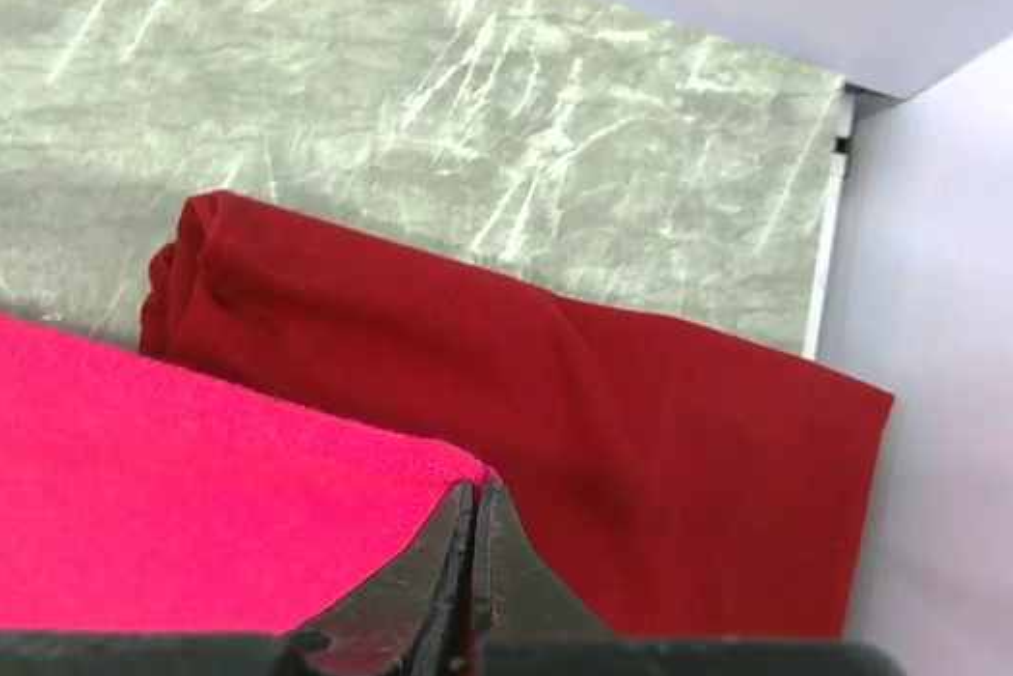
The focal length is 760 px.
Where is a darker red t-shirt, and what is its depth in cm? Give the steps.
Pixel: (645, 435)
Endpoints: (141, 333), (860, 534)
Size in the image = √((860 − 141)² + (534 − 333)²) = 747 px
Actual size ≈ 27.3 cm
Depth = focal length × actual size / size in the image = 760 × 27.3 / 747 = 27.8 cm
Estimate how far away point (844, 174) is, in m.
0.35
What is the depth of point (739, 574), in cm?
28.1
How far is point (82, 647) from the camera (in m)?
0.03
